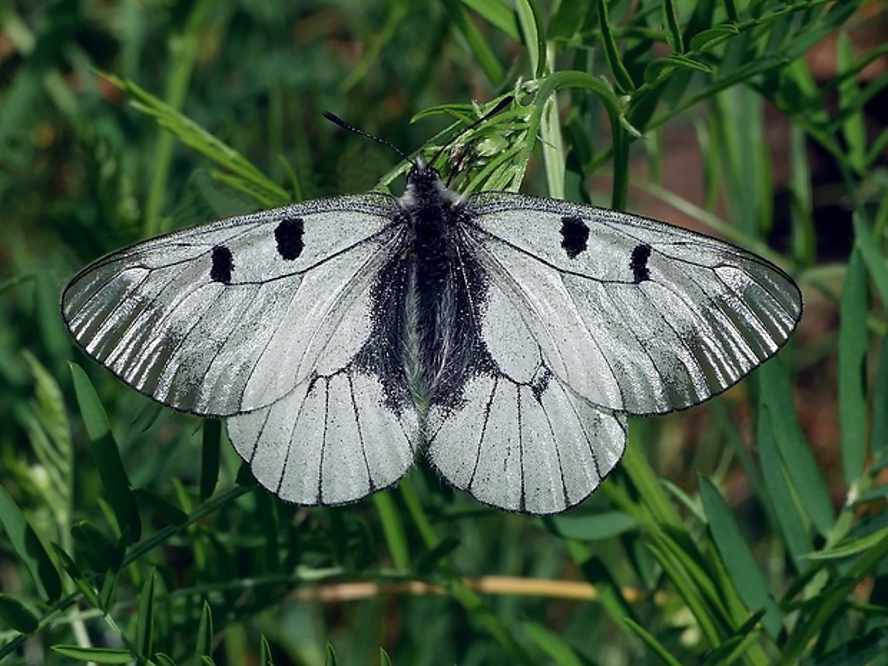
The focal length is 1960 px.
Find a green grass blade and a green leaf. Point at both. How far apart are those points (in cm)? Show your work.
Green grass blade: pixel (106, 456), depth ≈ 16.1 cm
Green leaf: pixel (854, 371), depth ≈ 17.3 cm
Gap across the image ≈ 6.4 cm
Depth gap = 17.3 - 16.1 = 1.2 cm
Total distance = √(gap across the image² + depth gap²) = √(6.4² + 1.2²) = 6.5 cm
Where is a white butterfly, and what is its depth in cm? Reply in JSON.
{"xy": [434, 337], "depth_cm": 17.0}
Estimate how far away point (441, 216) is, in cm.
16.9
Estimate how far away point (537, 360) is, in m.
0.162
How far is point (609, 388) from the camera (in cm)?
15.7
